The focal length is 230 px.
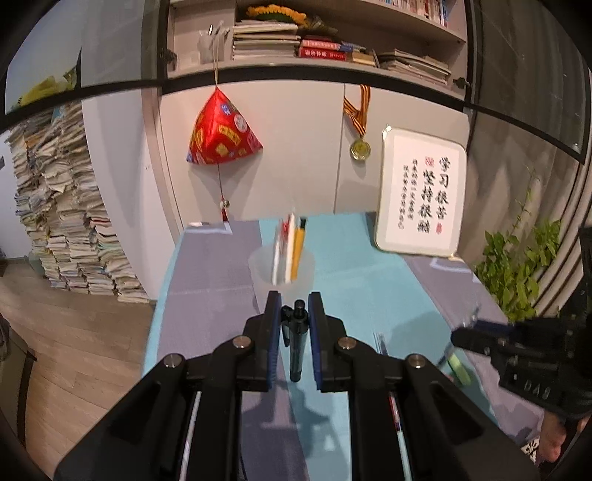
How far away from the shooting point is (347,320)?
29.8 centimetres

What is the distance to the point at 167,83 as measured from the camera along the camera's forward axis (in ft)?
1.448

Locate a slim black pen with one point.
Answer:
(297, 338)

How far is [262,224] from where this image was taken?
486 mm

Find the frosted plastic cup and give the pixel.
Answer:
[281, 272]

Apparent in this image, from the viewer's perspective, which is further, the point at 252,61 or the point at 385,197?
the point at 252,61

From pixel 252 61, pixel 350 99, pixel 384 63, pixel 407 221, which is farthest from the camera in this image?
pixel 384 63

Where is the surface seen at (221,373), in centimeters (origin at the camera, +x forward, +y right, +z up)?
(6.1, -2.5, -4.2)

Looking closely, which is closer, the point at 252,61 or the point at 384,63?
the point at 252,61

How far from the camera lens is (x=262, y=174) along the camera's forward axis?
0.646 m

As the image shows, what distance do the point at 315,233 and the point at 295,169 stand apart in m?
0.279

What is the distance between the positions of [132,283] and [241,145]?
2.718ft

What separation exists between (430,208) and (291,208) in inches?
17.63

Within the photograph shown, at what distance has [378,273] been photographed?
0.372m

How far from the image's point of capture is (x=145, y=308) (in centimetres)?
86.0

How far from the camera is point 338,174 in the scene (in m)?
0.681

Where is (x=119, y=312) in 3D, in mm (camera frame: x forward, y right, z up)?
(808, -861, -344)

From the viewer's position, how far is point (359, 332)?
0.926ft

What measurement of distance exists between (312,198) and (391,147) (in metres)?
0.371
